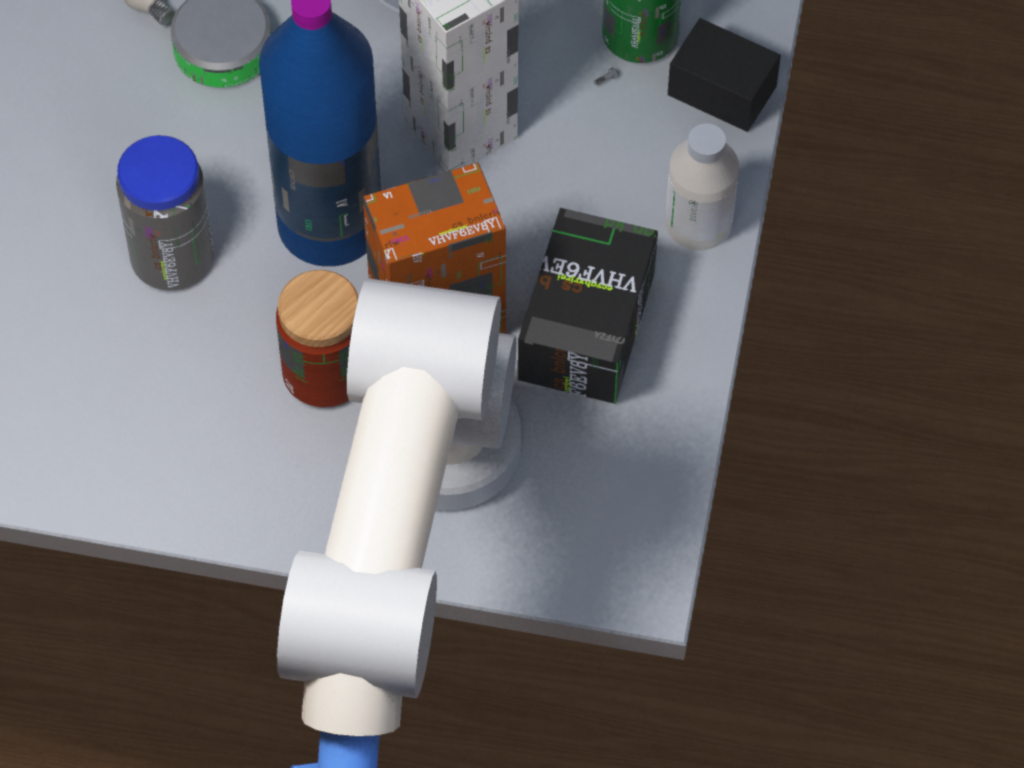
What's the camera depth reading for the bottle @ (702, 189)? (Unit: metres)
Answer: 2.6 m.
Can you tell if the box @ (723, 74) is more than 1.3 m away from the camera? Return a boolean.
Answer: True
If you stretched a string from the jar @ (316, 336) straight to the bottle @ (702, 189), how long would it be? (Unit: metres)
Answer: 0.3 m.
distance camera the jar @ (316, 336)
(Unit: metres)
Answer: 2.5 m.
